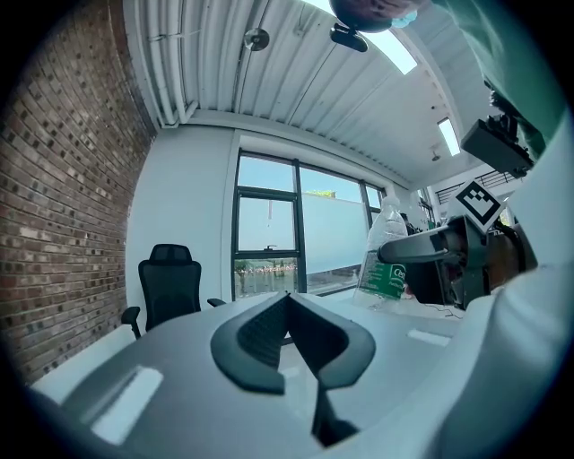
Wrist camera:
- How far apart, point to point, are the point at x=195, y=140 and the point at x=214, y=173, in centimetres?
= 57
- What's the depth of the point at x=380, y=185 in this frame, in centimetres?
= 284
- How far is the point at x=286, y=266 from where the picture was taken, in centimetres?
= 176
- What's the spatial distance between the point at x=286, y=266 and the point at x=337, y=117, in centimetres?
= 225
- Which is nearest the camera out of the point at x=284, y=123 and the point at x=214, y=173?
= point at x=214, y=173
